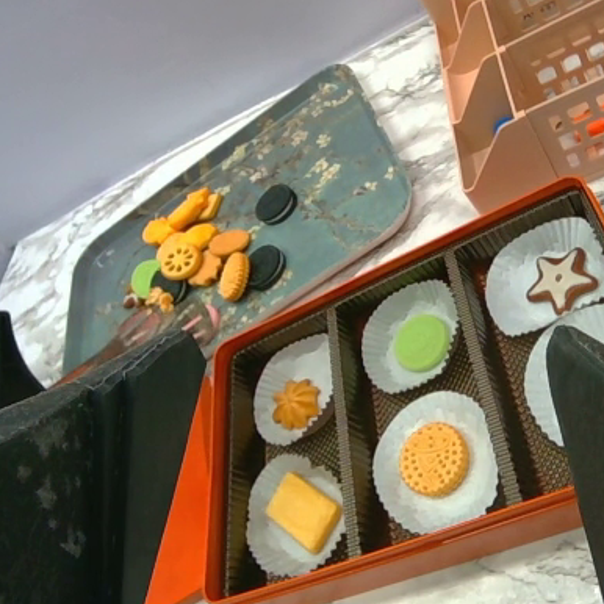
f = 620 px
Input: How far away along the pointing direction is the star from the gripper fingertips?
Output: Estimated 0.182 m.
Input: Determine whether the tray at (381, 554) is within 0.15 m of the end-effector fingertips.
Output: no
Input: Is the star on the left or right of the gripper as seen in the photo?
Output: Right, I think.
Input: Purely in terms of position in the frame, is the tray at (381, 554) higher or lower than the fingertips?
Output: The tray at (381, 554) is lower in the frame.
